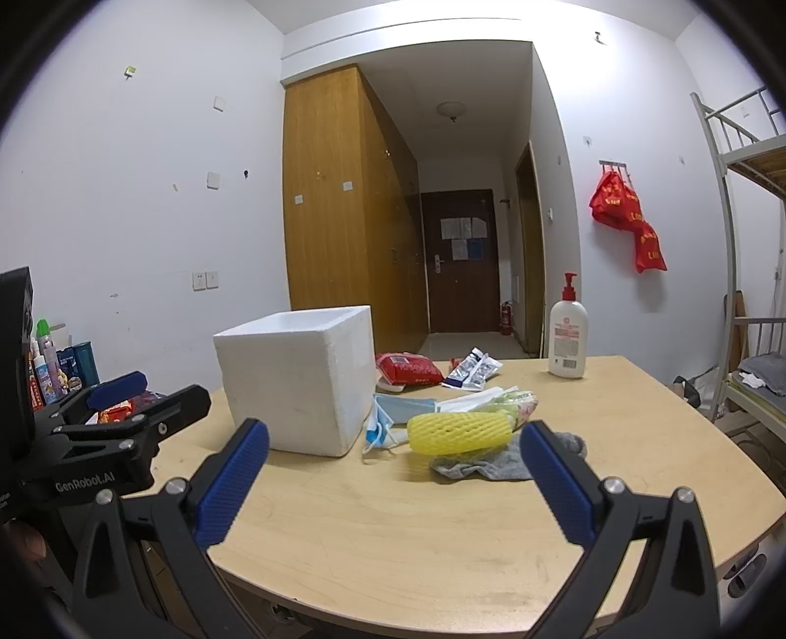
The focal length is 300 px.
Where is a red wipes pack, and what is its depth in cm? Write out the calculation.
Location: (402, 369)
Opposite edges: (409, 353), (409, 385)
Apparent size = 385 - 353 = 32 px
True size: about 6.0 cm
Distance from the camera = focal length * true size / apparent size = 300 * 6.0 / 32 = 56.2 cm
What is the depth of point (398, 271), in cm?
262.8
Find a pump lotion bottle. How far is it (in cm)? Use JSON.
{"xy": [569, 322], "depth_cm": 49.0}
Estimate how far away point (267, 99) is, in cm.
149.0
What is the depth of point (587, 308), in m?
1.467
